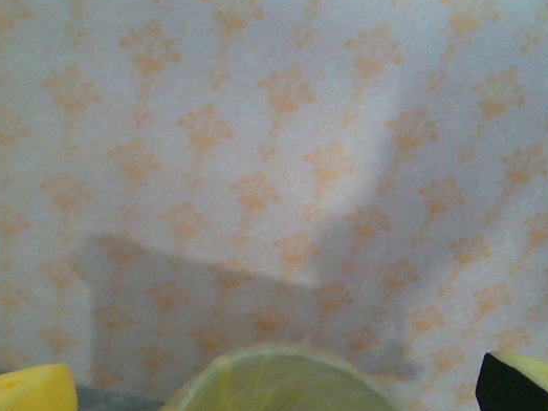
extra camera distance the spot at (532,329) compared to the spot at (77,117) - 150mm
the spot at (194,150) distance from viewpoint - 459mm
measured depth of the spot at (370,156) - 464mm
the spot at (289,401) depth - 473mm
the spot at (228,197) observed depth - 488mm
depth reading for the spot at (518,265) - 537mm
